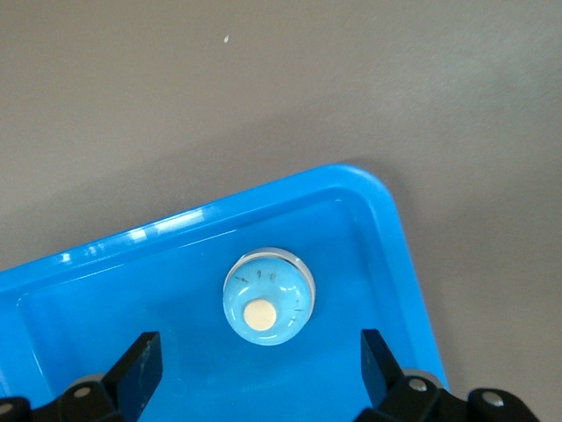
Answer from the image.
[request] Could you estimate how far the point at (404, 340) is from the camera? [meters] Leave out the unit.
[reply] 0.220
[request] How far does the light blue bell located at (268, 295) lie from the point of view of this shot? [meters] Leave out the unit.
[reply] 0.210
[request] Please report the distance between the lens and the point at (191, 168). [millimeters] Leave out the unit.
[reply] 248
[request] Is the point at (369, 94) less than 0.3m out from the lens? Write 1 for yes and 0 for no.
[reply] 1
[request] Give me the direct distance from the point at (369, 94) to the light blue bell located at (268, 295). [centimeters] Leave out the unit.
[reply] 14.6
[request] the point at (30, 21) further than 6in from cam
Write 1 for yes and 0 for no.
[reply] 1
